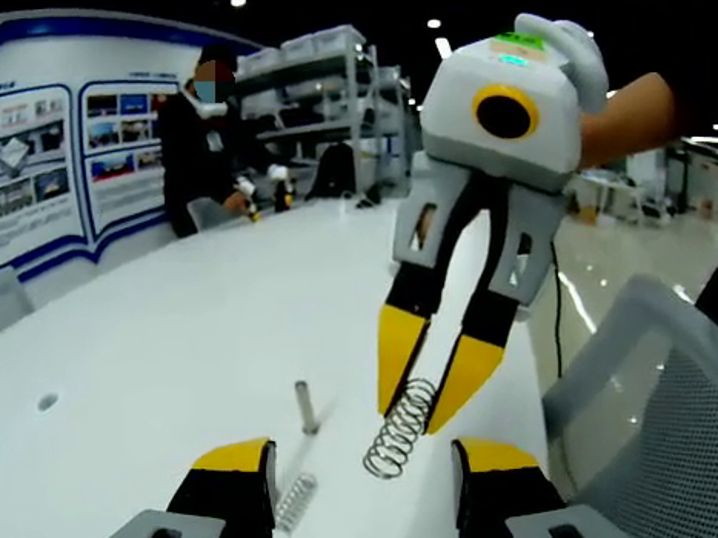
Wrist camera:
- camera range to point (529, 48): 101 mm.
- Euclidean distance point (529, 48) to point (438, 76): 44 mm.
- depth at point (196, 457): 241 mm.
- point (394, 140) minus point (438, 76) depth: 3481 mm.
